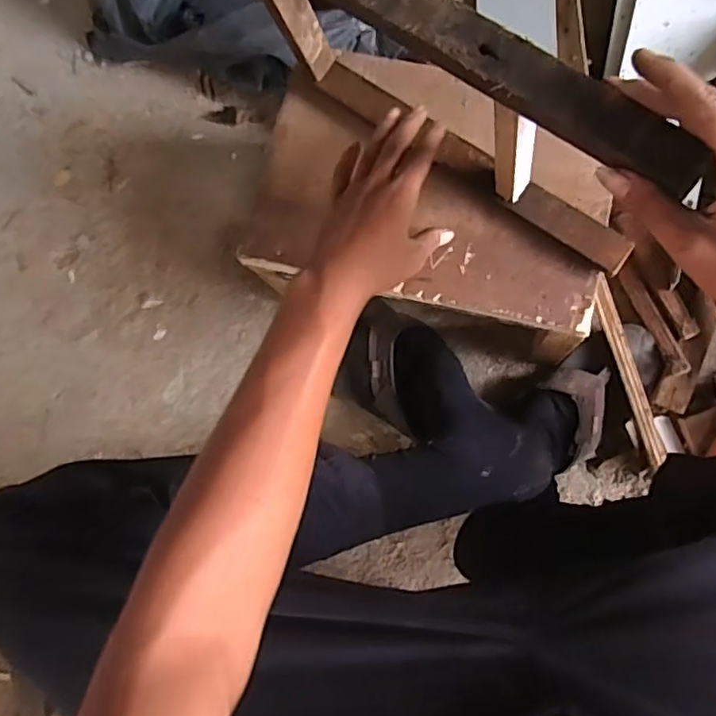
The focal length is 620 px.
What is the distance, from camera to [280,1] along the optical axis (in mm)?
451

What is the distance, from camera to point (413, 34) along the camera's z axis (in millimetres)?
342

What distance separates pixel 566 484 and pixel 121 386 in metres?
0.558

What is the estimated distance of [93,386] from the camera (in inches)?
31.73

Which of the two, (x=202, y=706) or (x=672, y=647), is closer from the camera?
(x=202, y=706)

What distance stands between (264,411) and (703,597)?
335 mm

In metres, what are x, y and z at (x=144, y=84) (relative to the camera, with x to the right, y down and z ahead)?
(-0.291, -0.381, 0.868)

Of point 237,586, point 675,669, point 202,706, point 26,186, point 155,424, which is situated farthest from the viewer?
point 26,186

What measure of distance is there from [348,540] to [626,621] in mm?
237

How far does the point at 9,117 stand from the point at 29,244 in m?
0.195

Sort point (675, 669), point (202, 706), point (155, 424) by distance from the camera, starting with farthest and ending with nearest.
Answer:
point (155, 424)
point (675, 669)
point (202, 706)

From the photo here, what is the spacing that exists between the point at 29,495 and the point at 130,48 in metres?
0.603

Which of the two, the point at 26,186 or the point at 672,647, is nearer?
the point at 672,647

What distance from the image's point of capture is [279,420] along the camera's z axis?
1.244 ft

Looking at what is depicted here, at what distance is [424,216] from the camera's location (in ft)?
1.788

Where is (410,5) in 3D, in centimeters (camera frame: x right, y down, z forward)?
(3.1, -20.4, 34.2)

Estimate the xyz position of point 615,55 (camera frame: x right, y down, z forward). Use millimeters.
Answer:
(319, -374, 710)

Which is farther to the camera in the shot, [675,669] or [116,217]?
[116,217]

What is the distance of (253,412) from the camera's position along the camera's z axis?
15.01 inches

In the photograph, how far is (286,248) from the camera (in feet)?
1.858

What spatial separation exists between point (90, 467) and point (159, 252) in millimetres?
374

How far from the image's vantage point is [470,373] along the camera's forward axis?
0.729 metres

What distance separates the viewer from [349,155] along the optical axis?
508mm
